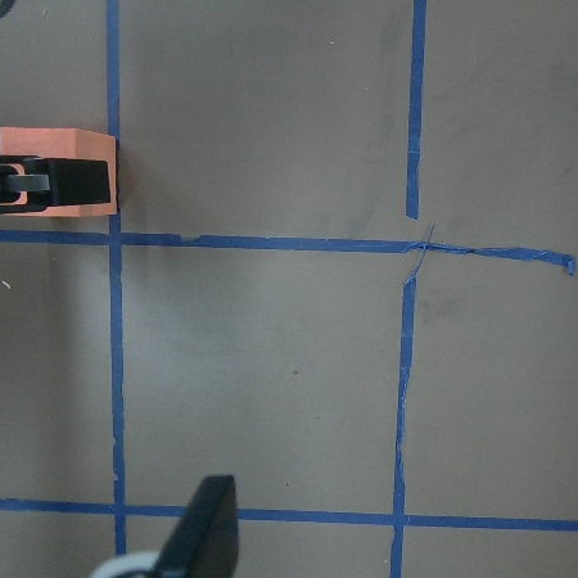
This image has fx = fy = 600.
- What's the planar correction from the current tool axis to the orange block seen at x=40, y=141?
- Left by 251 millimetres, up by 123 millimetres
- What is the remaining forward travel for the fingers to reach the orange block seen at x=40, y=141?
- About 278 millimetres
